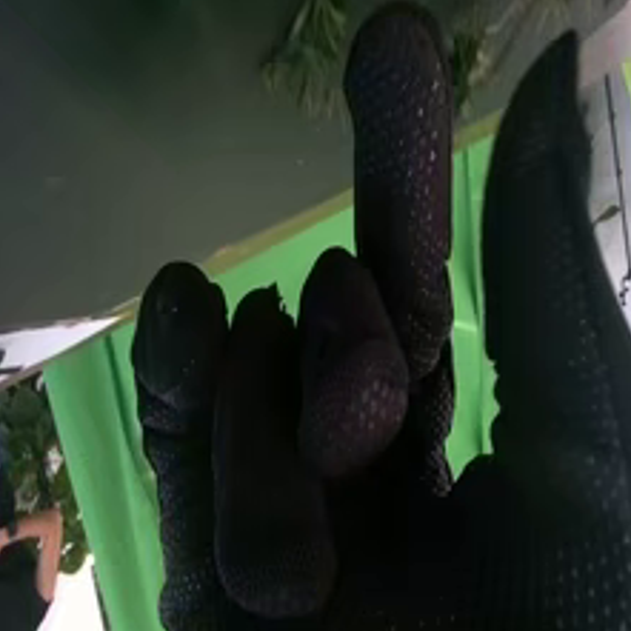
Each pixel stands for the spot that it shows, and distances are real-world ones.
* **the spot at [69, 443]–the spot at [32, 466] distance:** 1.8 m
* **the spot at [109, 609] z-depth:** 1.3 m
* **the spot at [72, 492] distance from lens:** 2.6 m
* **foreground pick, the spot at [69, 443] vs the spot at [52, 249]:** The spot at [52, 249]
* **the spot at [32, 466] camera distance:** 2.4 m
